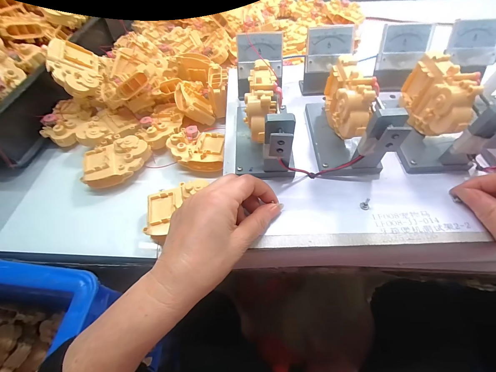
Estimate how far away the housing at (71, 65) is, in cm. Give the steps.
Endpoints: (74, 43), (74, 97)
Real size ~ 8.8 cm
Size in the image = 97 - 43 = 54 px
Focal length ~ 230 px
Distance from the camera = focal length * real size / size in the image = 230 * 8.8 / 54 = 37.5 cm
